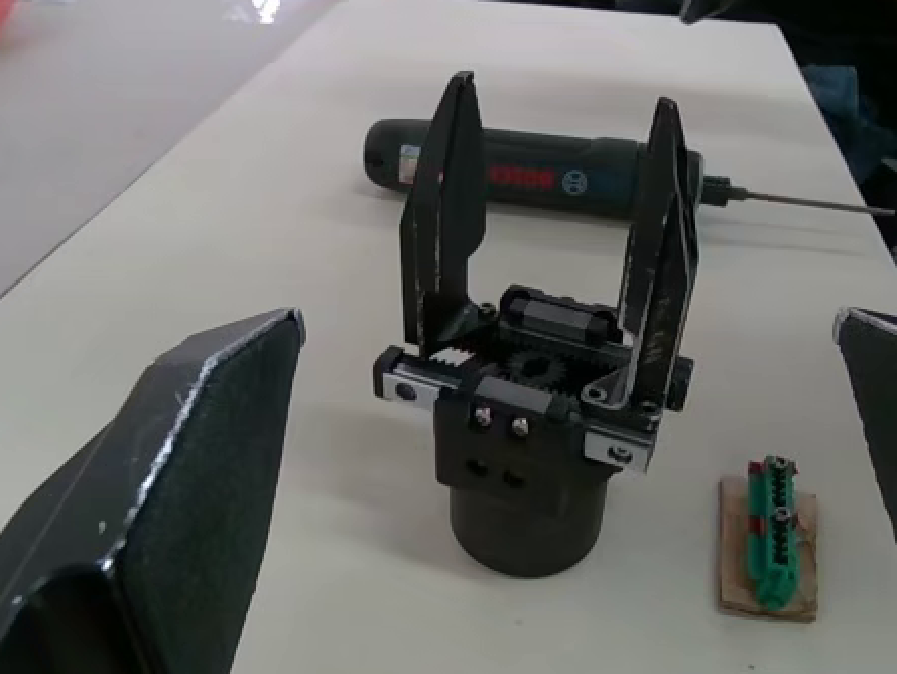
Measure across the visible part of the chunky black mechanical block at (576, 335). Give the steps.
Real size ≈ 7.2 cm
Endpoints: (405, 313), (677, 349)
Apparent size = √((677 - 405)² + (349 - 313)²) = 274 px
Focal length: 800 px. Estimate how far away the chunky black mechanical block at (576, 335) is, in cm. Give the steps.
Distance from the camera = focal length × real size / apparent size = 800 × 7.2 / 274 = 21.0 cm
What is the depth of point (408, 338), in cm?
22.0
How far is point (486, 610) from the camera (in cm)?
21.8
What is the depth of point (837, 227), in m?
0.399
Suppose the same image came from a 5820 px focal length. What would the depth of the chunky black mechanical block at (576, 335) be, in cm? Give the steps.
Distance from the camera = focal length × real size / apparent size = 5820 × 7.2 / 274 = 152.9 cm
